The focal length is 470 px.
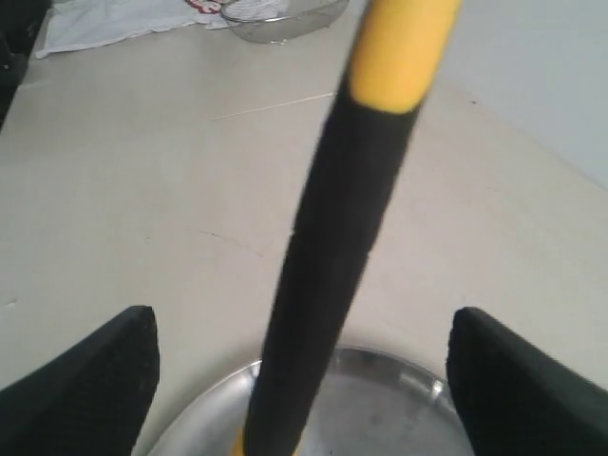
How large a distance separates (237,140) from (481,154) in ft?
1.129

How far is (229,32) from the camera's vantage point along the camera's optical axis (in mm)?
1076

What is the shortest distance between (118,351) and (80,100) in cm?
86.1

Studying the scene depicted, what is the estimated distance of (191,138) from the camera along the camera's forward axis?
71.5 centimetres

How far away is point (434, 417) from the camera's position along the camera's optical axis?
343 mm

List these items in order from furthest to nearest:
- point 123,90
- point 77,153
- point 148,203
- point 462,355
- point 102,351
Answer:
point 123,90 → point 77,153 → point 148,203 → point 462,355 → point 102,351

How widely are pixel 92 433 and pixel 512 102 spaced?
27.28 inches

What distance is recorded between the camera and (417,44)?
68mm

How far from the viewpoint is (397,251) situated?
49.8 cm

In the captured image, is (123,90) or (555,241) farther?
(123,90)

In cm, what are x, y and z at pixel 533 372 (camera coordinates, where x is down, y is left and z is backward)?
(2.9, -4.2, -8.5)

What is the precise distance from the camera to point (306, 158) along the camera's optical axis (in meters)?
0.650

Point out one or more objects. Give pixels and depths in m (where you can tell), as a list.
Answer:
- wire strainer (284,14)
- silver plate (398,408): 0.353 m
- white cloth (114,20): 1.179 m
- black grip (329,275): 0.079 m

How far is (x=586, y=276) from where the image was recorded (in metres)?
0.454

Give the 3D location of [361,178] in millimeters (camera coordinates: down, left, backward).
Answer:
(-5, -9, -73)

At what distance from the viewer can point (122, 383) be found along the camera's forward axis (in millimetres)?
98

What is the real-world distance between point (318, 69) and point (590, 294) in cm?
60.8

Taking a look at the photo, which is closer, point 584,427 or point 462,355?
point 584,427
